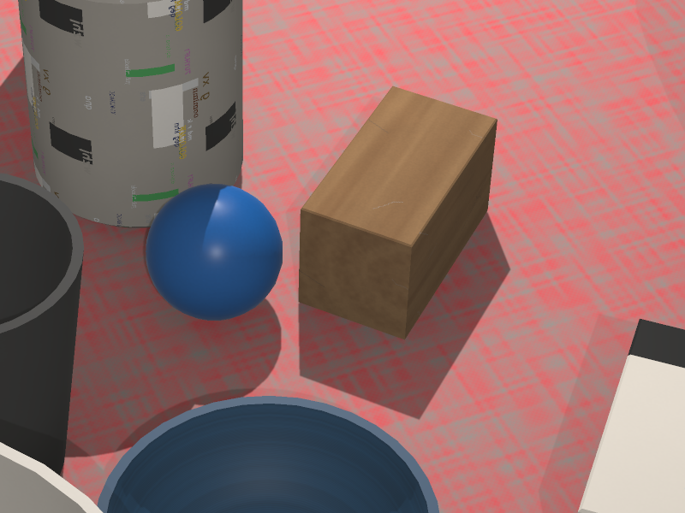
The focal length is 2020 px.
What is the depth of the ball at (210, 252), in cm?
61.9
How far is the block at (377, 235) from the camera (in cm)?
66.5
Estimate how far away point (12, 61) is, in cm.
73.4
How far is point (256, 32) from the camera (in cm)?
75.1
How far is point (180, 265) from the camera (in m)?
0.61
